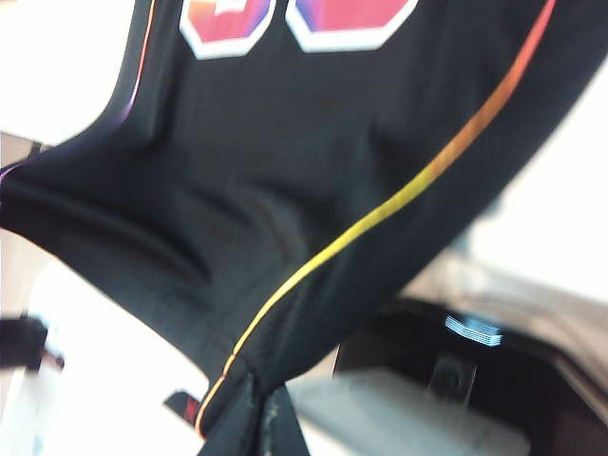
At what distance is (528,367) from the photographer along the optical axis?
8.23 inches

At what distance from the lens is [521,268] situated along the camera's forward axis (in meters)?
0.214

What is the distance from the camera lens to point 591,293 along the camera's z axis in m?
0.197

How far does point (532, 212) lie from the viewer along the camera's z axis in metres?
0.213

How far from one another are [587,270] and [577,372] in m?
0.047

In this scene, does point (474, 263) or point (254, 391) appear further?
point (474, 263)

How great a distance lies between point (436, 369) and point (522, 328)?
5.0 cm

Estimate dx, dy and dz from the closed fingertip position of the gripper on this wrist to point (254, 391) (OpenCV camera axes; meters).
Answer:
(-0.003, -0.002, -0.005)

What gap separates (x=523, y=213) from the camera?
0.215 meters

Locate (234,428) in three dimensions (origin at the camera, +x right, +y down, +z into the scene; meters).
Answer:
(-0.014, 0.037, 0.080)

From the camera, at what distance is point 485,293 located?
0.223m

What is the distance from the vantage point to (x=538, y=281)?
0.210 metres

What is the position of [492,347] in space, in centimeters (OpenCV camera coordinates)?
(9.2, 6.1, 21.9)

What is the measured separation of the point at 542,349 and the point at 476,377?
0.036 m

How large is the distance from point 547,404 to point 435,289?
7.3 cm

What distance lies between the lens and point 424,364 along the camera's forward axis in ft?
0.783

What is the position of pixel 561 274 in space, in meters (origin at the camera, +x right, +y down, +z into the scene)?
(0.118, 0.022, 0.204)

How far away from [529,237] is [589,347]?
55mm

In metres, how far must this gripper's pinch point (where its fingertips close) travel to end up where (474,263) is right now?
0.164

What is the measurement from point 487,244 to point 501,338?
0.047 meters

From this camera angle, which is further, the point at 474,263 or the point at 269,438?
the point at 474,263

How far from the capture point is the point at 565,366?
0.658ft
